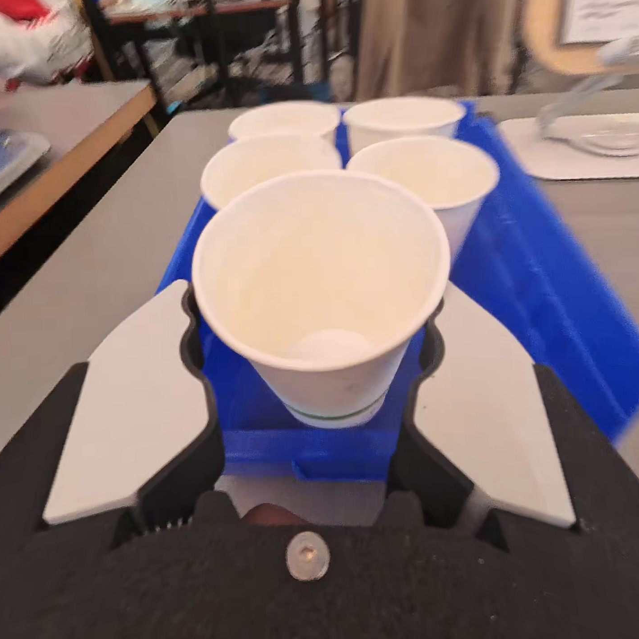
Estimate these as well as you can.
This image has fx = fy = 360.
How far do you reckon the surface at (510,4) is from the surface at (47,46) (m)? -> 1.553 m
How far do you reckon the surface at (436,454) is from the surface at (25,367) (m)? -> 0.337 m
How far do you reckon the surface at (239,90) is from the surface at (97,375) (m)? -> 2.974 m
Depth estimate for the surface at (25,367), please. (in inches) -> 11.3 in
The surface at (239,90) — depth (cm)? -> 250.1 cm
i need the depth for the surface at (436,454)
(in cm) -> 6.8 cm
